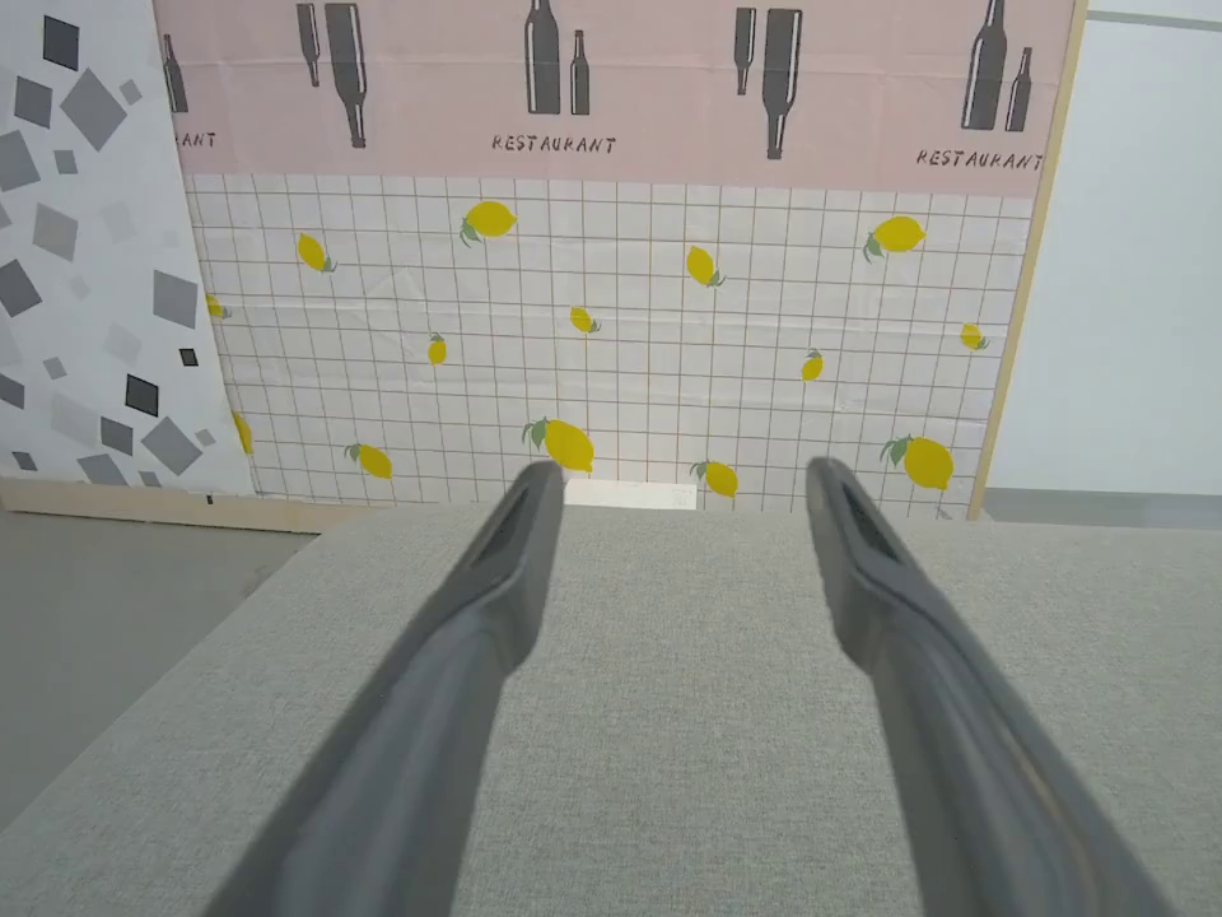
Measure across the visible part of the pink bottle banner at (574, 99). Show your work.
Actual span ≈ 121.3 cm
Edges: (171, 99), (1058, 99)
Apparent span = 1058 - 171 = 887 px
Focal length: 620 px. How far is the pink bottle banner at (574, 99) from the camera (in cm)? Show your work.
Depth = focal length × actual span / apparent span = 620 × 121.3 / 887 = 84.8 cm
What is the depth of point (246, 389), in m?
1.00
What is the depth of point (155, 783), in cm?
27.3
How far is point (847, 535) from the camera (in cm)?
8.8
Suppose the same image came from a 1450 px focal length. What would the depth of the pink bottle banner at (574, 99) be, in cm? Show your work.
Depth = focal length × actual span / apparent span = 1450 × 121.3 / 887 = 198.3 cm
